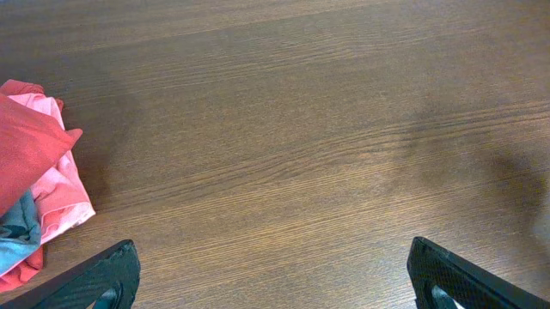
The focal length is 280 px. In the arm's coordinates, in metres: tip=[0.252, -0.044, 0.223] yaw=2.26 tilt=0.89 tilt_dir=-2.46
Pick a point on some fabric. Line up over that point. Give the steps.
Fabric: at (20, 227)
Going straight down, the gripper lands at: (271, 274)
Error right in the picture ≈ -0.239 m
Error up in the picture ≈ 0.037 m
Picture right, in the arm's axes = (cos(yaw), sin(yaw)) = (cos(2.26), sin(2.26)) = (-0.636, 0.772)
Picture up, in the arm's axes = (-sin(yaw), cos(yaw)) = (-0.772, -0.636)
Move = error right × picture right + error up × picture up = -0.239 × (-0.636, 0.772) + 0.037 × (-0.772, -0.636) = (0.123, -0.208) m
Target = tip + move = (0.252, -0.044) + (0.123, -0.208) = (0.375, -0.252) m
Distance to move = √(0.123² + (-0.208)²) = 0.242 m
Lined up before moving (within 0.02 m)? 0.242 ≥ 0.02, so no
